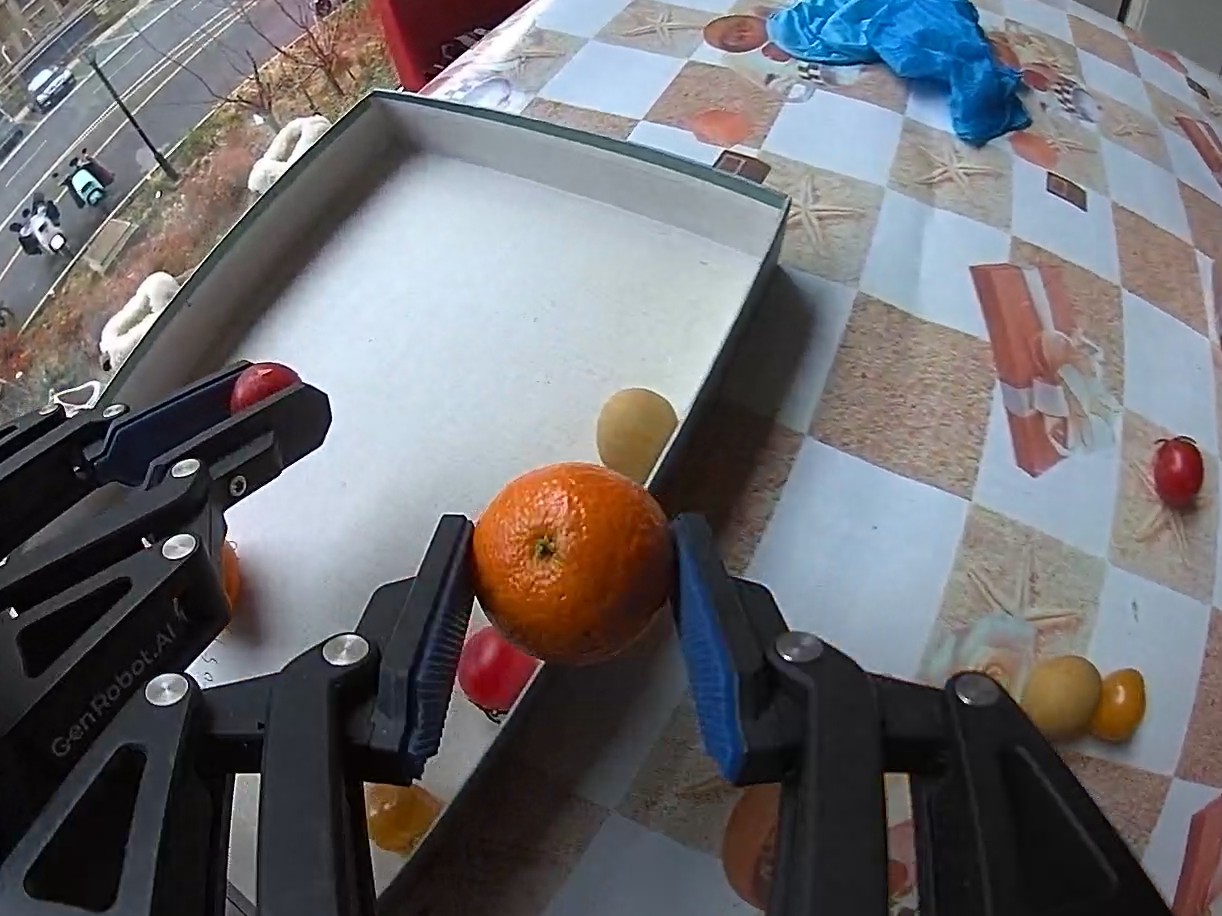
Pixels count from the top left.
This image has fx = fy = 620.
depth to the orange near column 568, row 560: 10 centimeters
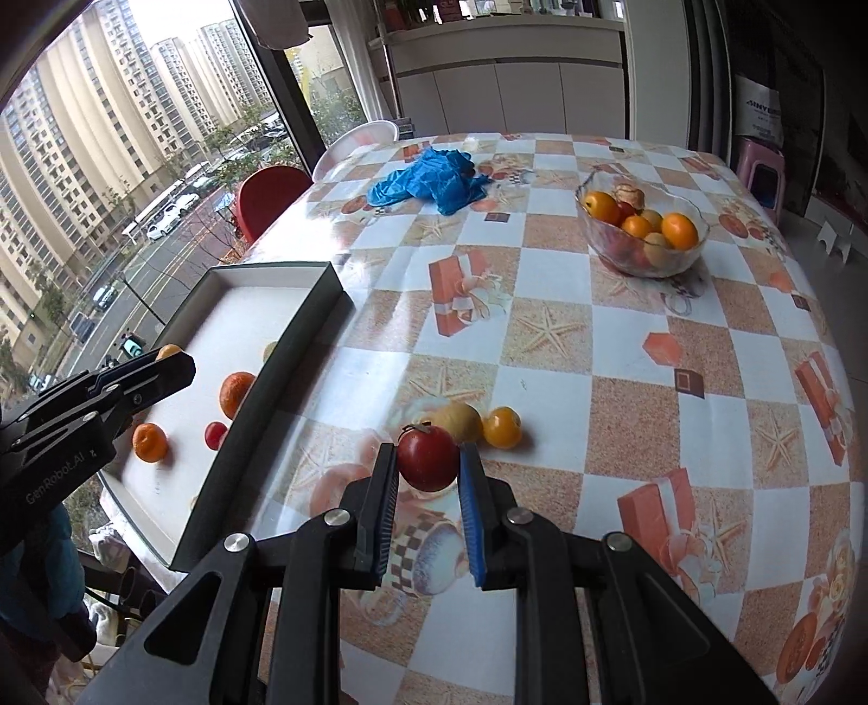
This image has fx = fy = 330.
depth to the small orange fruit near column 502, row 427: 17 centimeters
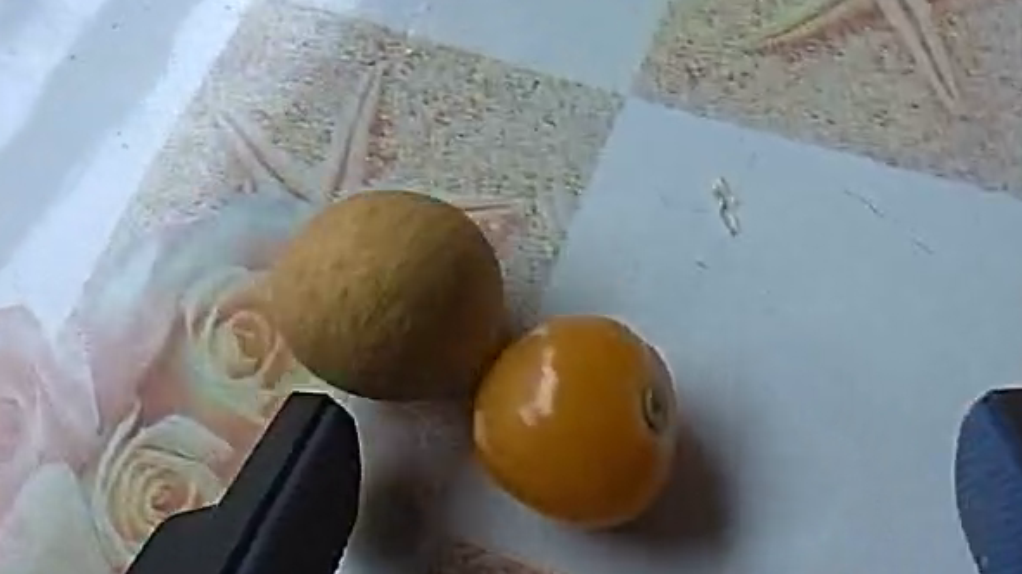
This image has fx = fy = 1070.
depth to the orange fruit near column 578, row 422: 11 centimeters
